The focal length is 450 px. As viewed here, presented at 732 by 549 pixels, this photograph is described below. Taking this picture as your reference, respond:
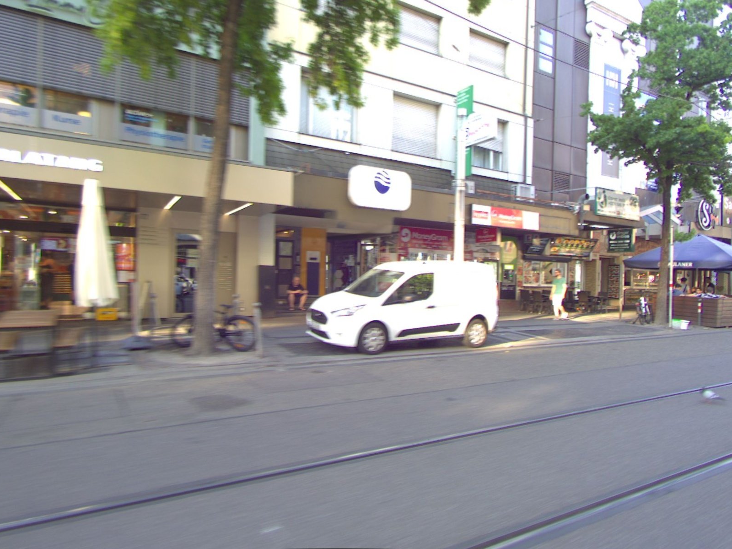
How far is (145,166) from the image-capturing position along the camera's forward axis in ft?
29.4

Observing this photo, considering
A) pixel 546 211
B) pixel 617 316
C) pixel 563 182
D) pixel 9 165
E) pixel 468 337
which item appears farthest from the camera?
pixel 563 182

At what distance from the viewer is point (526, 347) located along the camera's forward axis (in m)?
9.98

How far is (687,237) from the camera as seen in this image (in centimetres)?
1950

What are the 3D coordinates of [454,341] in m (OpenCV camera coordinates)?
(2.00, 1.48, 10.42)

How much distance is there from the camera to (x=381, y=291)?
8.99m

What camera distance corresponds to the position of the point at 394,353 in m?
8.81

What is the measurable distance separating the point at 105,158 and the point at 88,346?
355cm

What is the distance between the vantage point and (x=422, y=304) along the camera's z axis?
370 inches

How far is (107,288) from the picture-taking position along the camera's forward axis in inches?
282

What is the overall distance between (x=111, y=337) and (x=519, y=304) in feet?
50.3

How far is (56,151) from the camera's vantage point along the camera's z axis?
8185mm

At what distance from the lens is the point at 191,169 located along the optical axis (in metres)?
9.48

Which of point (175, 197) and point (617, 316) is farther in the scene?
point (617, 316)

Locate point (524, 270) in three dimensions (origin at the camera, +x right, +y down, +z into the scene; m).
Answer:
(6.52, -0.15, 19.08)

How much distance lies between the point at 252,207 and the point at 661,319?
14.4 metres

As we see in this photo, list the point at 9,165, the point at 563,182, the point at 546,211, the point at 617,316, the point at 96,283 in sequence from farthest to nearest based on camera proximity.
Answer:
the point at 563,182 > the point at 617,316 > the point at 546,211 > the point at 9,165 > the point at 96,283

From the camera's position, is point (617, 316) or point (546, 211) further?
point (617, 316)

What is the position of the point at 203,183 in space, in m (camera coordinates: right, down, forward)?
(-3.53, -1.90, 9.60)

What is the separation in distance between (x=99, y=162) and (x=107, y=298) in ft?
9.84

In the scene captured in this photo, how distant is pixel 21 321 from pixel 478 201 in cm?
1179

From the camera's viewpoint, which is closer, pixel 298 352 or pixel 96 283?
pixel 96 283

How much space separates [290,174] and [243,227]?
2659 mm
